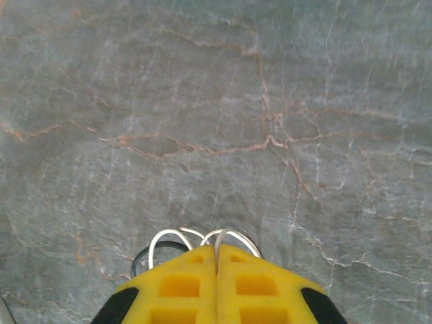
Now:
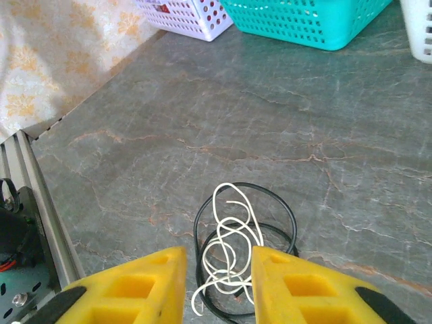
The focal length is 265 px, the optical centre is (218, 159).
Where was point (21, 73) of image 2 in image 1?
out of view
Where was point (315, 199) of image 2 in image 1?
[280, 215]
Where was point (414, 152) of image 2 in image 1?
[431, 116]
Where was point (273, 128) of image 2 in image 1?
[208, 94]
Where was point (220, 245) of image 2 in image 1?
hidden
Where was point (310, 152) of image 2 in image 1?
[266, 131]
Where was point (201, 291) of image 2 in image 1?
out of view
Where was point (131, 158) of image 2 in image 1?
[39, 164]
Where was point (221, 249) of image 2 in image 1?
hidden
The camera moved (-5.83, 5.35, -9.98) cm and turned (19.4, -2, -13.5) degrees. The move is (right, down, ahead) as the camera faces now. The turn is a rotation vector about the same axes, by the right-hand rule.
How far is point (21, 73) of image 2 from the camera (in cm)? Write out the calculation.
In image 1: out of view, so can't triangulate
Estimated depth ≈ 51.1 cm
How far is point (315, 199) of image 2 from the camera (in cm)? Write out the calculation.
In image 1: (280, 215)
Lens distortion: small
Without the rotation = (280, 215) rotated by (-19.4, 2, 13.5) degrees = (271, 338)
Shift in y = 338 - 199 = 139 px
Pixels from centre = 338 - 159 = 179 px
Depth = (focal length × move down - pixels from centre × move ahead) / shift = (265 × 5.35 - 179 × (-9.98)) / 139 = (1417.75 - (-1786.42)) / 139 = 3204.17 / 139 = 23.1 cm
